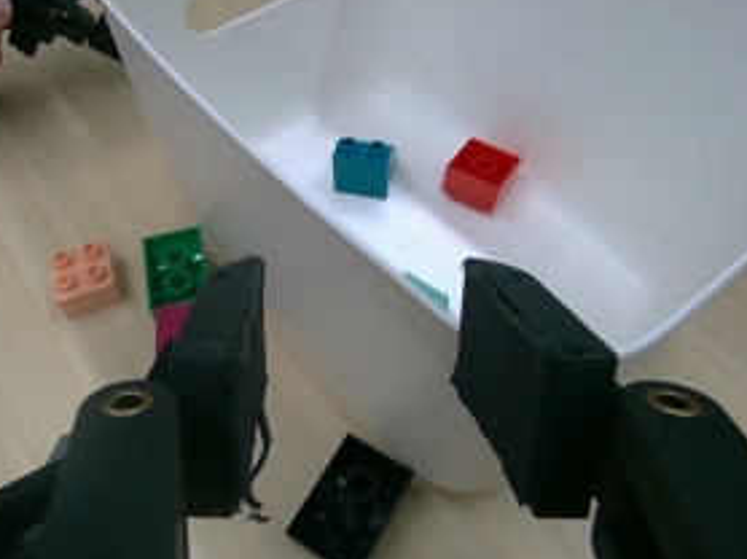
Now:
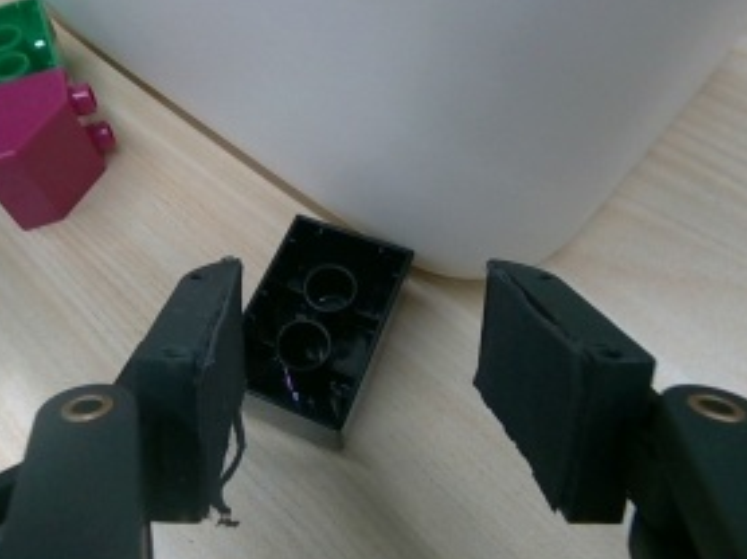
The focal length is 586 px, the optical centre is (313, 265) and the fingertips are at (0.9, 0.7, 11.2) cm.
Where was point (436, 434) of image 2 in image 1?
out of view
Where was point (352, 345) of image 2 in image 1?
[373, 520]
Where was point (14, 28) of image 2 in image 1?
[182, 249]
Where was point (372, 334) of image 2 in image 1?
[387, 509]
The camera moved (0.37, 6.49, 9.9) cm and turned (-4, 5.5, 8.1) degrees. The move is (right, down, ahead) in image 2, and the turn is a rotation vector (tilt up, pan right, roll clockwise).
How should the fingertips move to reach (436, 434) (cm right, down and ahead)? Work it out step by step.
Match in image 1: out of view, so can't triangulate
Depth by eye: about 14.4 cm
Right of the camera = (x - centre x) * depth / focal length = (436 - 313) * 14.4 / 586 = 3.0 cm
Down from the camera = (y - centre y) * depth / focal length = (434 - 265) * 14.4 / 586 = 4.2 cm
Offset = (right, down, depth) - fingertips = (3.0, 4.2, 14.4) - (0.9, 0.7, 11.2) = (2.1, 3.5, 3.2) cm
Would closing now pinch that exact spot? no
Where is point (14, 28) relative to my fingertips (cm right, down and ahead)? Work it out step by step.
Match in image 1: (182, 249)
Lens distortion: small
With the camera's turn undone = (182, 249) rotated by (4, -5.5, -8.1) degrees = (117, 230)
Disparity in y = 230 - 28 = 202 px
Pixels from centre = 230 - 265 = -35 px
Depth = (focal length * move down - pixels from centre * move ahead) / disparity = (586 * 6.49 - (-35) * 9.9) / 202 = (3803.14 - (-346.5)) / 202 = 4149.64 / 202 = 20.5 cm
Right of the camera = (x - centre x) * depth / focal length = (14 - 313) * 20.5 / 586 = -10.5 cm
Down from the camera = (y - centre y) * depth / focal length = (28 - 265) * 20.5 / 586 = -8.3 cm
Offset = (right, down, depth) - fingertips = (-10.5, -8.3, 20.5) - (0.9, 0.7, 11.2) = (-11.4, -9.0, 9.3) cm
Would closing now pinch that exact spot? no
